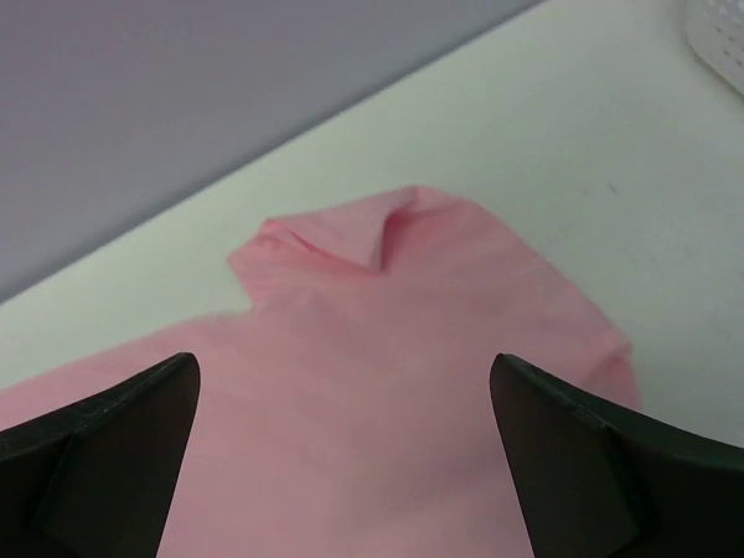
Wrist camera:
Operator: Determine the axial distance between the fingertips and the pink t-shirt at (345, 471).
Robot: Depth-wise, along the approach, the pink t-shirt at (345, 471) lies in front of the fingers by 3.8 centimetres.
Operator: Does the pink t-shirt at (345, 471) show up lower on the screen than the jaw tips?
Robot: Yes.
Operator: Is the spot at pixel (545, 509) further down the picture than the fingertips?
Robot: Yes.
